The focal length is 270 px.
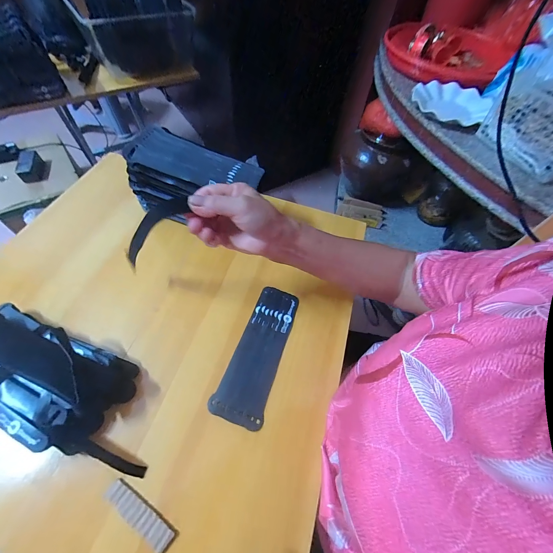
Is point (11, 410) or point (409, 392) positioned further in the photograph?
point (11, 410)

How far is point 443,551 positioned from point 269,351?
26.3 cm

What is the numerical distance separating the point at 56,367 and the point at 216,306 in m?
0.211

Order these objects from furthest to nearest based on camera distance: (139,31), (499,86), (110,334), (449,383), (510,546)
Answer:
(139,31) > (499,86) > (110,334) > (449,383) > (510,546)

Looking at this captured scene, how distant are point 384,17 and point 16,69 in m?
0.906

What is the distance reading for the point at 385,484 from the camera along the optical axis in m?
0.206

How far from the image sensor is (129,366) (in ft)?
1.196

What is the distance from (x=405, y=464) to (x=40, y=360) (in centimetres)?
40.7

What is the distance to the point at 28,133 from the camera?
5.313 ft

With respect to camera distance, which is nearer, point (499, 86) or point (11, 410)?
point (11, 410)

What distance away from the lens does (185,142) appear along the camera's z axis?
437 millimetres

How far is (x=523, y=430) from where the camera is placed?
163mm

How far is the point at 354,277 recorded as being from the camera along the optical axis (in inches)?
13.86

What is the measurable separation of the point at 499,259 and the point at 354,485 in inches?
9.54

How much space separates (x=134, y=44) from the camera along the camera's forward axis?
786 millimetres

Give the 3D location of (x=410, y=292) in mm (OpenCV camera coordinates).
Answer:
(174, 21, 348)

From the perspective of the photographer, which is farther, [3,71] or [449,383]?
[3,71]

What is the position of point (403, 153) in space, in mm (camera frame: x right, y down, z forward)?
(488, -474, 1034)

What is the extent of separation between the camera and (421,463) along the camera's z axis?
0.201 metres

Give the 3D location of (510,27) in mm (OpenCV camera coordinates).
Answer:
(595, -633, 681)

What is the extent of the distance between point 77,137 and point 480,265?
1.372 metres

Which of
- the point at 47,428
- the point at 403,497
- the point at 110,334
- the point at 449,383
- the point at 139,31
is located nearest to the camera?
the point at 403,497

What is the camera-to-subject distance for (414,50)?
0.694 meters
